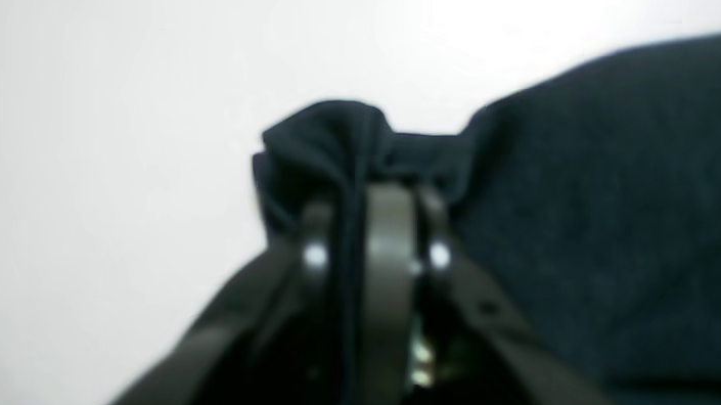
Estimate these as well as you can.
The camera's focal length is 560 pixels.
### From this vantage point, how far off is the spot at pixel (147, 394)?
A. 6.6 cm B. 12.4 cm
A

### From where this photo was taken, how far away is the spot at pixel (490, 228)?
A. 24.7 cm B. 50.0 cm C. 12.2 cm D. 101.1 cm
C

### What depth would a depth sensor at the camera report for the spot at pixel (116, 254)?
A. 13.3 cm B. 6.7 cm
A

### From this vantage point, how far off is the spot at pixel (540, 204)?
A. 6.1 cm B. 12.3 cm
B

### I'd like to know which is nearer the camera: the spot at pixel (714, 227) or the spot at pixel (243, 339).
A. the spot at pixel (243, 339) B. the spot at pixel (714, 227)
A

### Need depth of the spot at pixel (79, 238) from the camera.
A. 6.4 cm B. 13.4 cm C. 3.0 cm
B

